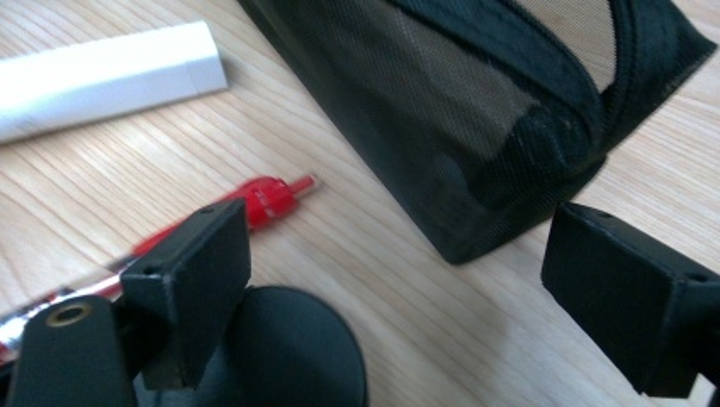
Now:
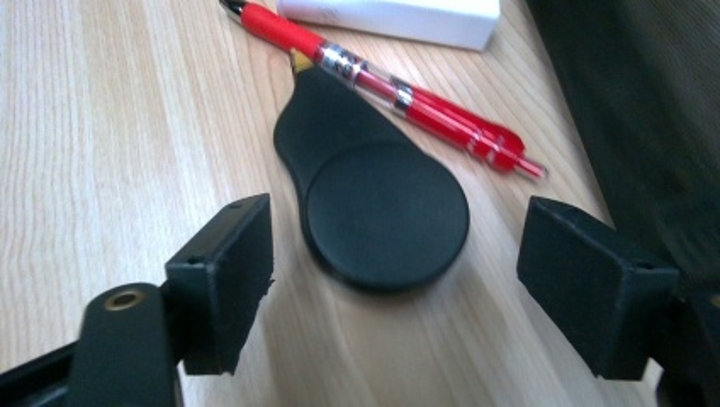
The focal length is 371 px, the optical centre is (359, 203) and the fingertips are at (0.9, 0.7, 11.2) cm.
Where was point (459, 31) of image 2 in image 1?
[189, 79]
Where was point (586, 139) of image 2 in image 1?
[352, 136]
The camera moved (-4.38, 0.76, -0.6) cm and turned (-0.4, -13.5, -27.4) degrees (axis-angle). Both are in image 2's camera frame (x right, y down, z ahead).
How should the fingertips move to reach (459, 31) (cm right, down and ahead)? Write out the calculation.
Match in image 1: (189, 79)
Lens distortion: small
Corrected for the turn = (189, 79) rotated by (0.4, 13.5, 27.4) degrees = (353, 42)
Shift in x = 353 - 459 = -106 px
Pixels from centre = 353 - 359 = -6 px
Depth = (focal length * move right - pixels from centre * move ahead) / shift = (371 * (-4.38) - (-6) * (-0.6)) / (-106) = (-1624.98 - 3.6) / (-106) = -1628.58 / (-106) = 15.4 cm
Right of the camera = (x - centre x) * depth / focal length = (459 - 359) * 15.4 / 371 = 4.2 cm
Down from the camera = (y - centre y) * depth / focal length = (31 - 203) * 15.4 / 371 = -7.1 cm
Offset = (right, down, depth) - fingertips = (4.2, -7.1, 15.4) - (0.9, 0.7, 11.2) = (3.3, -7.8, 4.2) cm
Is that point where the fingertips would close? no
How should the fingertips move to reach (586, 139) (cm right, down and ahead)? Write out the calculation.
Match in image 1: (352, 136)
Lens distortion: small
Corrected for the turn = (352, 136) rotated by (0.4, 13.5, 27.4) degrees = (471, 157)
Shift in x = 471 - 586 = -115 px
Pixels from centre = 471 - 359 = 112 px
Depth = (focal length * move right - pixels from centre * move ahead) / shift = (371 * (-4.38) - 112 * (-0.6)) / (-115) = (-1624.98 - (-67.2)) / (-115) = -1557.78 / (-115) = 13.5 cm
Right of the camera = (x - centre x) * depth / focal length = (586 - 359) * 13.5 / 371 = 8.3 cm
Down from the camera = (y - centre y) * depth / focal length = (139 - 203) * 13.5 / 371 = -2.3 cm
Offset = (right, down, depth) - fingertips = (8.3, -2.3, 13.5) - (0.9, 0.7, 11.2) = (7.4, -3.0, 2.3) cm
Is that point where the fingertips would close? no
